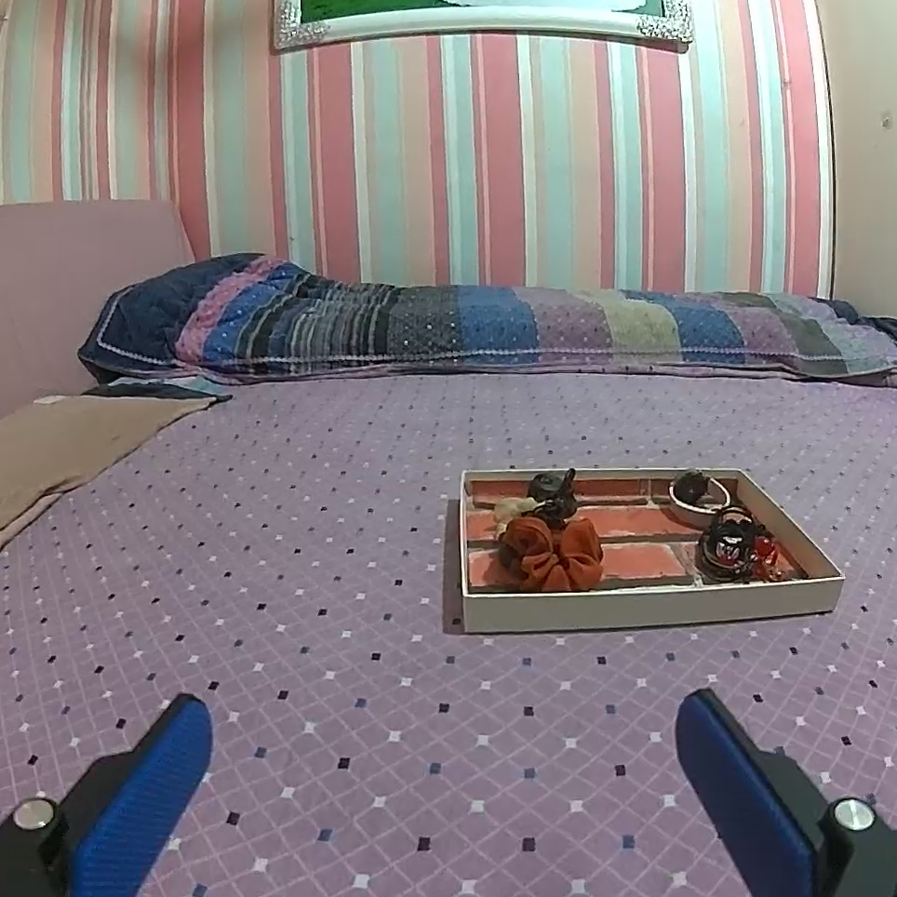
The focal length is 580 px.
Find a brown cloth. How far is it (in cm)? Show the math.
Pixel: (550, 565)
Endpoints: (511, 553), (601, 553)
Apparent span = 601 - 511 = 90 px
Real span ~ 7.5 cm
Depth = focal length * real span / apparent span = 580 * 7.5 / 90 = 48.3 cm
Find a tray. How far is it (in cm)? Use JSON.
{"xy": [653, 598], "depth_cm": 41.0}
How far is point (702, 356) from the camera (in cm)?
115.4
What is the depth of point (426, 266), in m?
1.72
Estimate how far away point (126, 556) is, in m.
0.55
